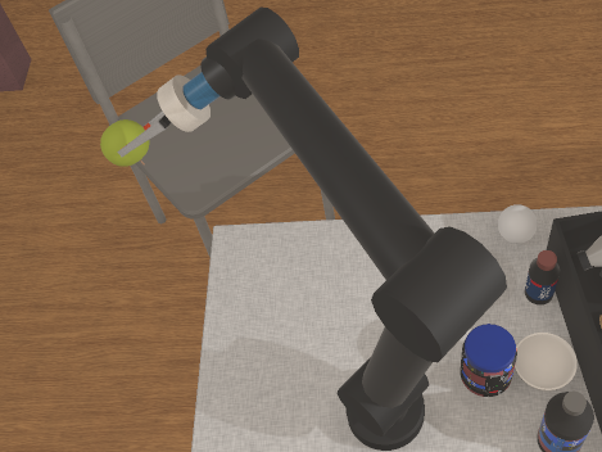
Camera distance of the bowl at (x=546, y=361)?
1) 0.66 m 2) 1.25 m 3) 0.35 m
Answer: 2
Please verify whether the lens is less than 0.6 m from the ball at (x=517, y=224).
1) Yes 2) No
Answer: 2
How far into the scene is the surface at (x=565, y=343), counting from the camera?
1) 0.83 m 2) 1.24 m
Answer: 2
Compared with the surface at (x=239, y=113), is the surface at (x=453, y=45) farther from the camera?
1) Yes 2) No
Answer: 1
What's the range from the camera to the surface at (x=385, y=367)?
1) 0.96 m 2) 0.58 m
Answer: 1
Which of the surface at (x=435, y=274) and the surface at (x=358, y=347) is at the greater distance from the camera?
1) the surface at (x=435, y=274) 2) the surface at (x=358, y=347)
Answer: 2
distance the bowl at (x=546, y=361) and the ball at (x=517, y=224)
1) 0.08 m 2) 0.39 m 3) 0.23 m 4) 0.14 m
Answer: 3
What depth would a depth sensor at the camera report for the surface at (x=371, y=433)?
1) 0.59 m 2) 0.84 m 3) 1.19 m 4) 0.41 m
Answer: 3
